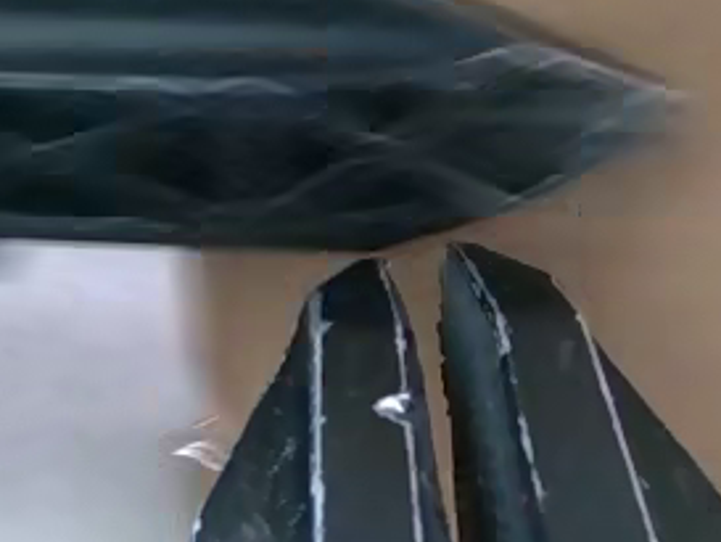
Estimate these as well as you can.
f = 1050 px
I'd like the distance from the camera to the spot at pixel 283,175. That's 9.7 cm.
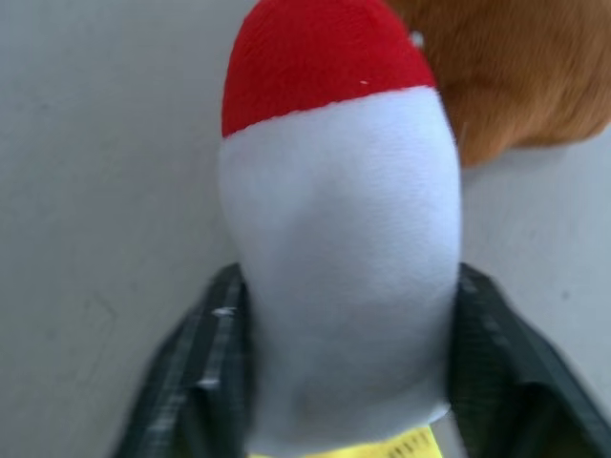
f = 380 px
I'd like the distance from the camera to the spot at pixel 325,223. That's 6.8 cm.
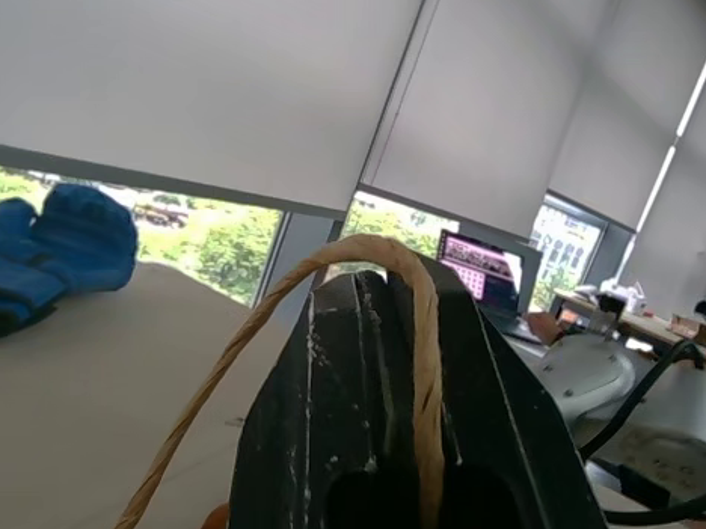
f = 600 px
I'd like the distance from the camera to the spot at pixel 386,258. That's 8.4 cm.
